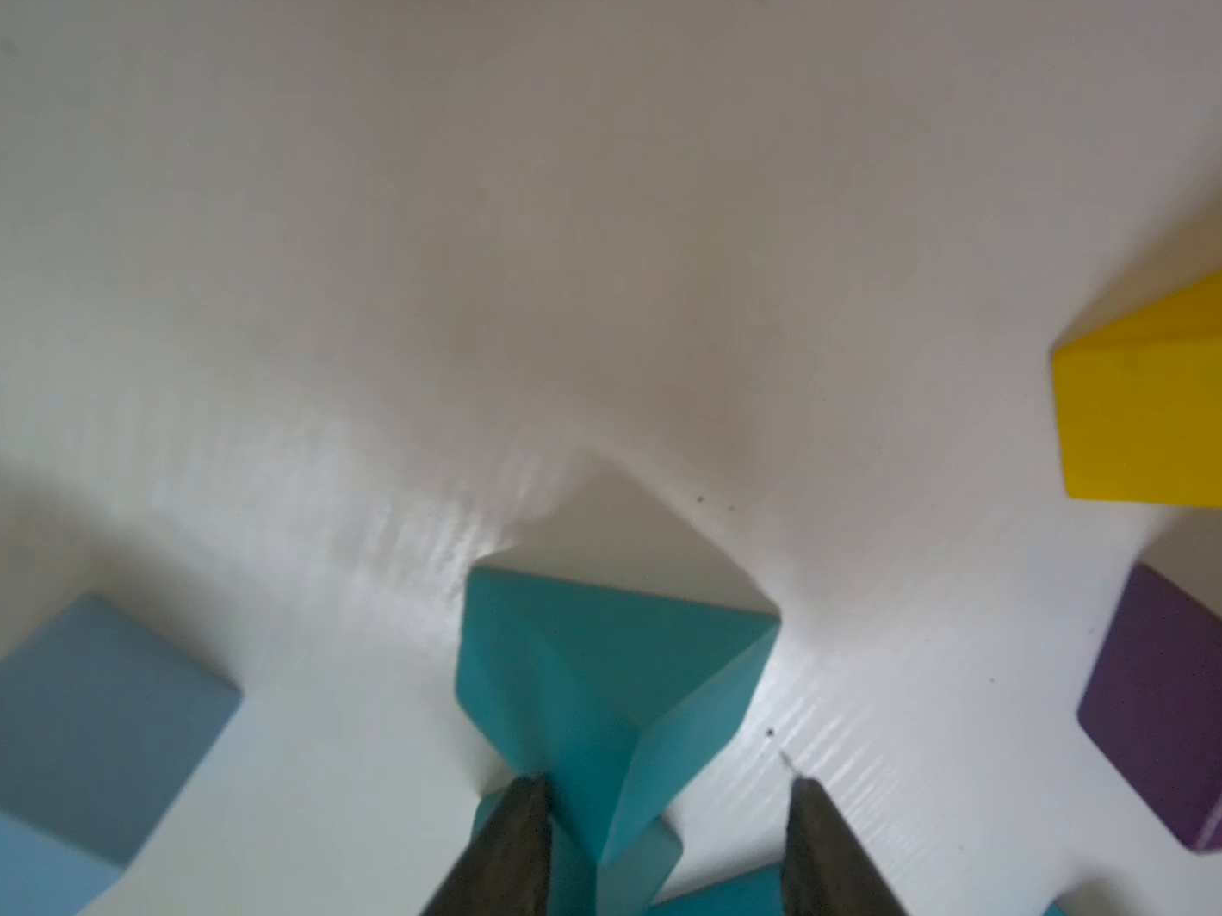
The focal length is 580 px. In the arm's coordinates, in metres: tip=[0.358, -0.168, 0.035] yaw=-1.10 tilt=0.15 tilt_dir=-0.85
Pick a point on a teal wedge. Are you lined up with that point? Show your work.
Teal wedge: at (601, 665)
Where the gripper would land: (667, 807)
Offset right in the image: about -0.010 m
Offset up in the image: about 0.025 m
Image right, in the arm's axes = (cos(yaw), sin(yaw)) = (cos(-1.10), sin(-1.10)) = (0.454, -0.891)
Image up, in the arm's axes = (-sin(yaw), cos(yaw)) = (0.891, 0.454)
Move = offset right * image right + offset up * image up = -0.010 * (0.454, -0.891) + 0.025 * (0.891, 0.454) = (0.018, 0.020) m
Target = tip + move = (0.358, -0.168) + (0.018, 0.020) = (0.376, -0.148) m
Distance to move = sqrt(0.018^2 + 0.020^2) = 0.027 m
Lined up (within 0.02 m)? 0.027 >= 0.02, so no
